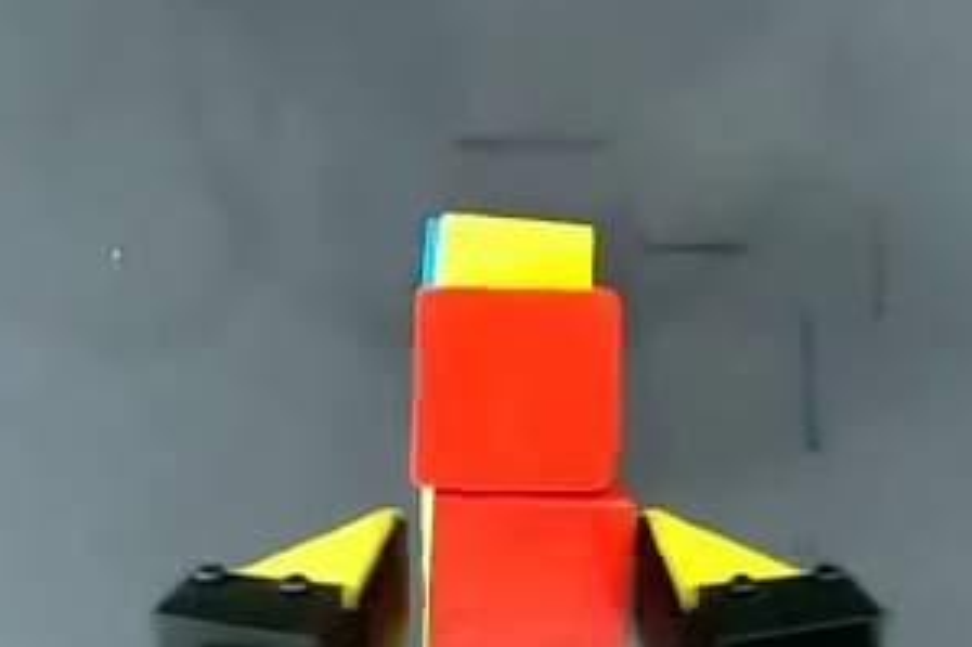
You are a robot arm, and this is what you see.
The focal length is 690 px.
**Question:** Does the placed red cube at pixel column 515, row 369 measure less than 2 cm from side to side? Return JSON.
**Answer:** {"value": false}

